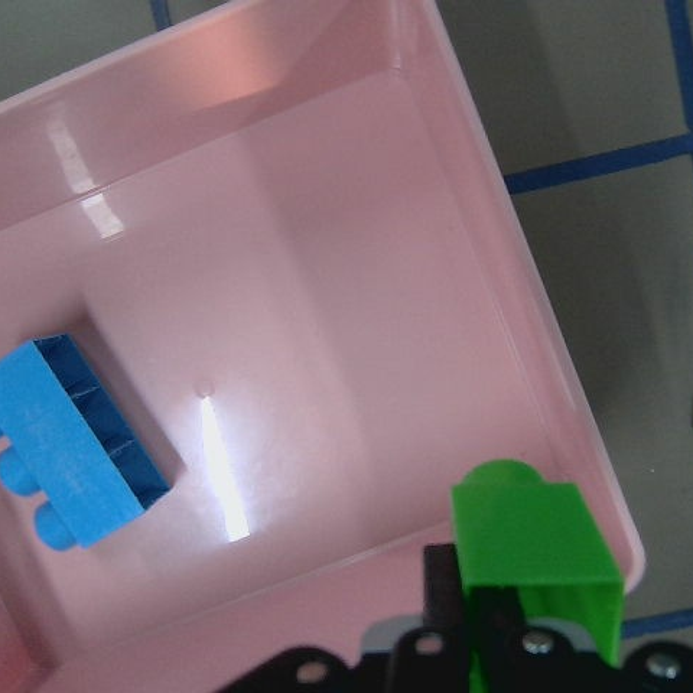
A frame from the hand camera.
depth reading for the blue block:
30.9 cm
side offset the blue block:
Left: 16.8 cm
